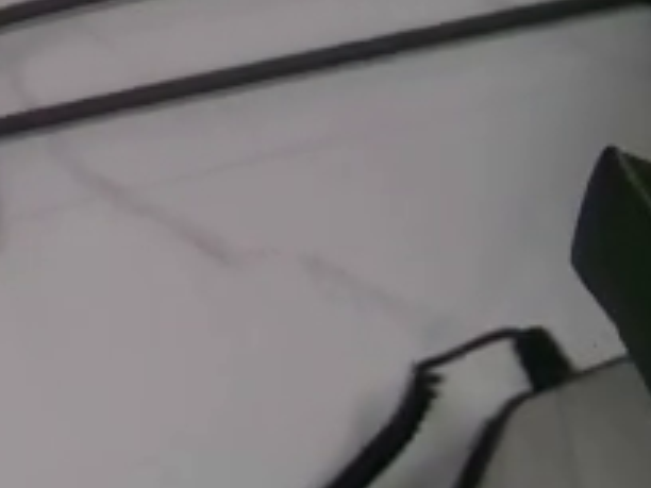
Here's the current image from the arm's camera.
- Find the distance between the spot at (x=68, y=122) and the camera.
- 38.6in
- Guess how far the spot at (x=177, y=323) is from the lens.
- 34.7in
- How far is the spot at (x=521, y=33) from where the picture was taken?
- 41.8in
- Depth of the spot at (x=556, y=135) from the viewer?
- 39.4in
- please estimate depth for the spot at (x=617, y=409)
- 23.1in
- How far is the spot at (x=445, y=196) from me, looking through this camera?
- 37.9in
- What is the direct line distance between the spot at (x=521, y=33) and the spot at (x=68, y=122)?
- 17.7in
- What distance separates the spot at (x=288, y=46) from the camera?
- 41.2in
